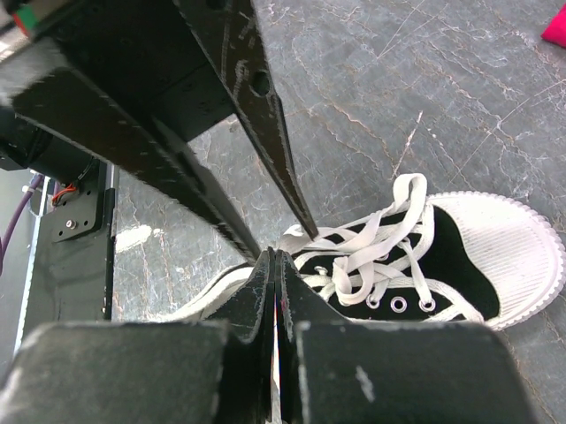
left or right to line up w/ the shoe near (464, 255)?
Right.

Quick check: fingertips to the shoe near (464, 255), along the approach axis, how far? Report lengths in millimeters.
29 millimetres.

